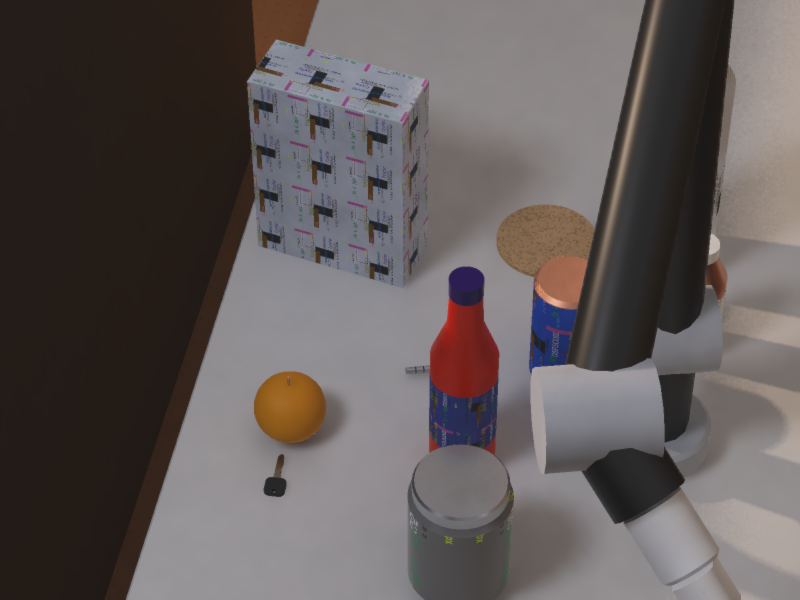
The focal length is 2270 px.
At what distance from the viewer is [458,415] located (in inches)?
77.53

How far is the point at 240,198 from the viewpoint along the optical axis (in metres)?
3.449

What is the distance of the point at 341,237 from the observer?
2185mm

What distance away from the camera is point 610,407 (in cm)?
154.0

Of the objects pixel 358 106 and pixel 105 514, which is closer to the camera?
pixel 358 106

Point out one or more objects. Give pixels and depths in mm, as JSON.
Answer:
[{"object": "bottle", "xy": [464, 369], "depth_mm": 1931}, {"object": "box", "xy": [340, 161], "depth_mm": 2112}]

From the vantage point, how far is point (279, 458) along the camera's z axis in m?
2.051

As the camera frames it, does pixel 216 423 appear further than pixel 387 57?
No

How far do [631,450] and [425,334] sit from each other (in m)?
0.631

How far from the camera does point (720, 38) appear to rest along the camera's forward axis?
1.729m

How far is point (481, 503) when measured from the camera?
185.8 centimetres

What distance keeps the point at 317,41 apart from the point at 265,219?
1.060 ft

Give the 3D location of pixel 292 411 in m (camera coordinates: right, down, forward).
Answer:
(-0.096, 0.100, 2.025)

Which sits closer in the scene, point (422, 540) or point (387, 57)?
point (422, 540)

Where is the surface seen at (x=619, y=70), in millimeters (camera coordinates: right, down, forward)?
(235, -245, 2425)

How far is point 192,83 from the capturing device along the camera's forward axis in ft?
10.035

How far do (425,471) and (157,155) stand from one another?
1133 millimetres

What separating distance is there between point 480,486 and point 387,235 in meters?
0.368
